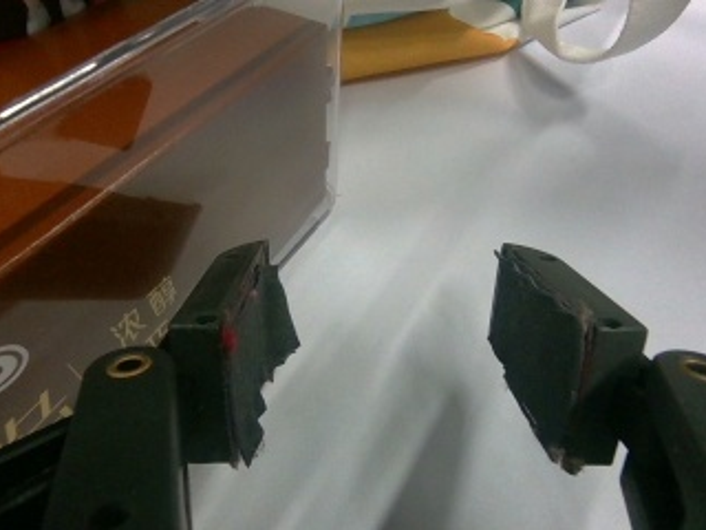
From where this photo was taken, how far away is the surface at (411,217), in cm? I'd say 15.5 centimetres.
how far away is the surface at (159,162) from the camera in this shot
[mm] Close to 81 millimetres.
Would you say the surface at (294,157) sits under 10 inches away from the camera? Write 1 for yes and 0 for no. 1
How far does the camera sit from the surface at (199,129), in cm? About 8.7 centimetres from the camera.
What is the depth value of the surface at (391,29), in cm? Approximately 18.4 centimetres.
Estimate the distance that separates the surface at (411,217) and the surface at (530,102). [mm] Around 85 millimetres.
